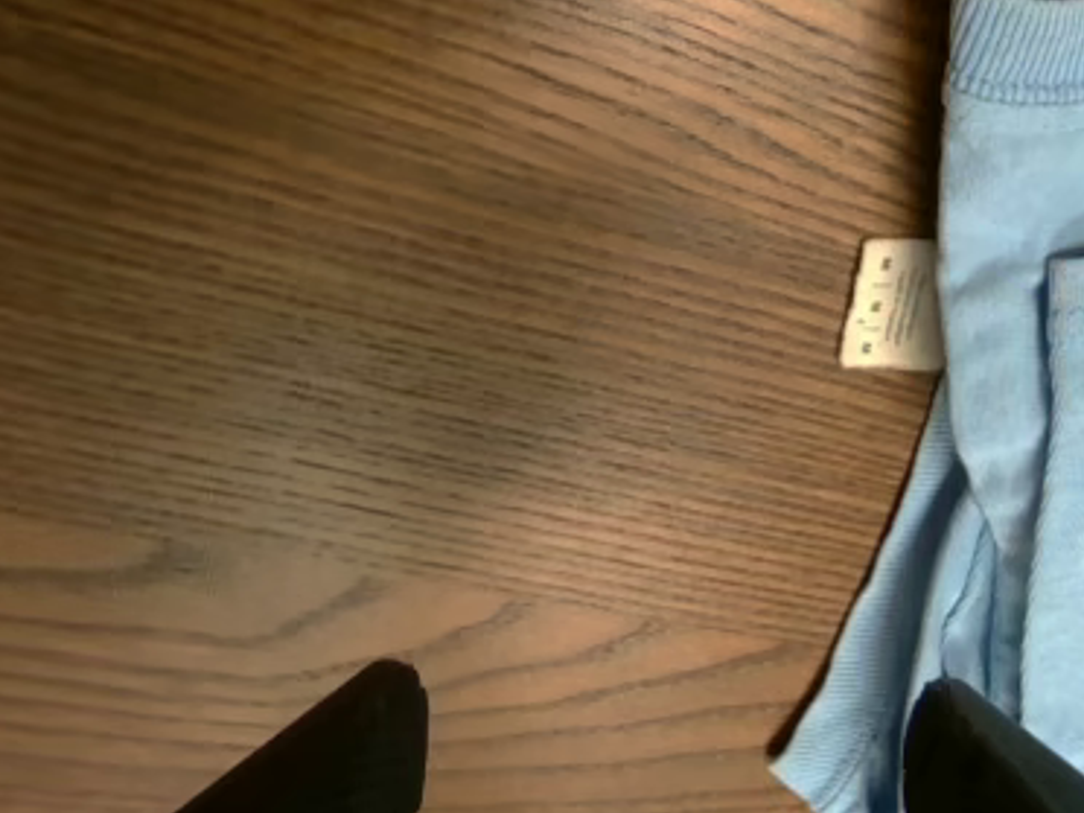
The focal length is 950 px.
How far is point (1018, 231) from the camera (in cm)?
16.6
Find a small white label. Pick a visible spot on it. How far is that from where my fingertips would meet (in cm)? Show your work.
Where the fingertips would meet: at (664, 714), depth ≈ 9.5 cm
Small white label: at (893, 321), depth ≈ 18.6 cm
Ahead = object depth − fingertip depth = 18.6 − 9.5 = 9.1 cm
Right of the fingertips ≈ 4.4 cm
Down from the fingertips ≈ -4.5 cm
Total distance = √(ahead² + right² + down²) = √(9.1² + 4.4² + (-4.5)²) = 11.1 cm
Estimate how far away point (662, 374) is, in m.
0.184
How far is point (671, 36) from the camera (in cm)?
15.8
